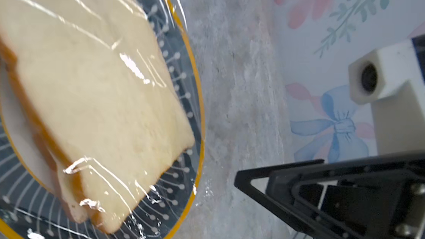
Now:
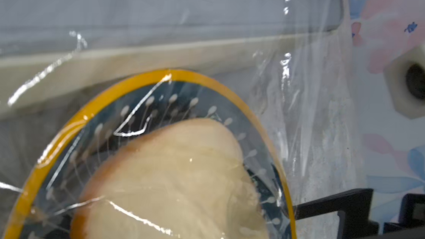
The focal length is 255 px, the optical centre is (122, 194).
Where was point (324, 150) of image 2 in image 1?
[246, 81]
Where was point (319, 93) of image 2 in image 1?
[240, 30]
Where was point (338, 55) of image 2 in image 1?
[258, 3]
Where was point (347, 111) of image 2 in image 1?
[268, 55]
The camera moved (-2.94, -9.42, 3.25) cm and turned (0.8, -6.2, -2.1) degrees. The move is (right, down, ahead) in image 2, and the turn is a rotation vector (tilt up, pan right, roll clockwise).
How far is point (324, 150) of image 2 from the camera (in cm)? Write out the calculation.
Match in image 1: (246, 81)
Lens distortion: small, but non-square pixels can throw off triangulation
Depth ~ 33.1 cm
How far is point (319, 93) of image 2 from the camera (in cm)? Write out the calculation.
Match in image 1: (240, 30)
Lens distortion: small, but non-square pixels can throw off triangulation
Depth ~ 32.2 cm
